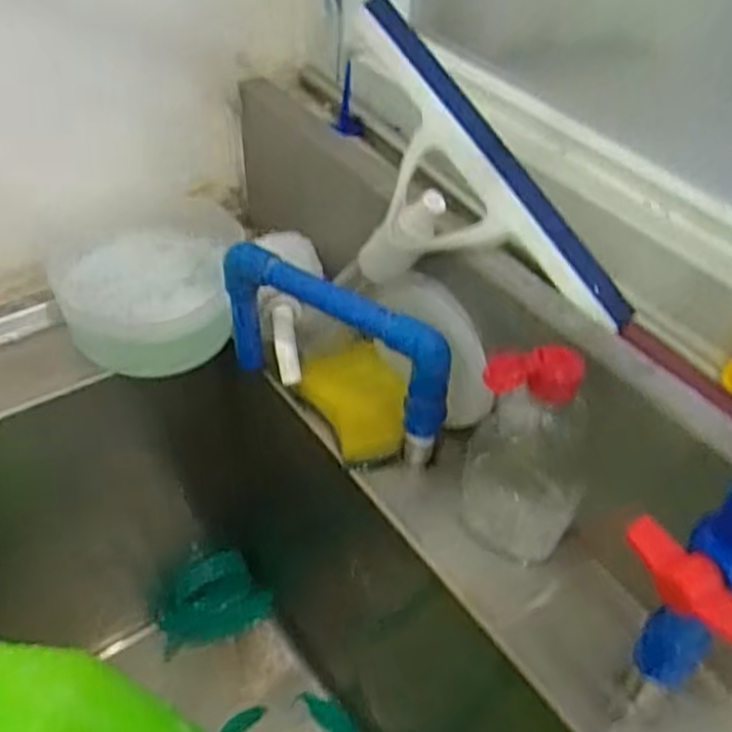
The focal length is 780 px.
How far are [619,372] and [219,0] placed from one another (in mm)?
459

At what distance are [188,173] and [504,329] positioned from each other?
352 mm

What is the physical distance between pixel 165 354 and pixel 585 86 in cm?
54.3

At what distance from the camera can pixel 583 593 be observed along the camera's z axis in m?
0.49

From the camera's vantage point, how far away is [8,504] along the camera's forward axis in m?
0.66

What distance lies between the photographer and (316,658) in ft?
2.86

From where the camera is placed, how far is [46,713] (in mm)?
340

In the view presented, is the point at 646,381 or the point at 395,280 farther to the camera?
the point at 395,280

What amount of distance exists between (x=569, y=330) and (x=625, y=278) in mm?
92

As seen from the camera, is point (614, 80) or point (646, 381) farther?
point (614, 80)

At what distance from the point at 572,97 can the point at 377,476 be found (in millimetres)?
516

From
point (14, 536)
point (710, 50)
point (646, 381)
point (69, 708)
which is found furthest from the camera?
point (710, 50)

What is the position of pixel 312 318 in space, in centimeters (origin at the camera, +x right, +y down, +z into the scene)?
(-4.3, -3.8, 62.5)

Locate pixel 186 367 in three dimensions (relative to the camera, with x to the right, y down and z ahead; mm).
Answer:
(-143, 1, 620)

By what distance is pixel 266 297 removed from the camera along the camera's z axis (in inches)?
23.71

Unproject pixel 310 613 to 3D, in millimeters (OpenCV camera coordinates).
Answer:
(-62, 279, 877)

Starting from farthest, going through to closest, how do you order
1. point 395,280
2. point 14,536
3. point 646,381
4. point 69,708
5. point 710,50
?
point 710,50
point 14,536
point 395,280
point 646,381
point 69,708

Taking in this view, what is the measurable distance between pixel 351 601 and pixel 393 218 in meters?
0.52

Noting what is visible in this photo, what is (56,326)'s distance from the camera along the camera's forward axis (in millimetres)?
640

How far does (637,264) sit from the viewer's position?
494 mm

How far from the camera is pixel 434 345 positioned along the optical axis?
0.48m

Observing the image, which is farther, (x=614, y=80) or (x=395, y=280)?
(x=614, y=80)

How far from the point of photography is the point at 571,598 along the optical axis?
49.2cm
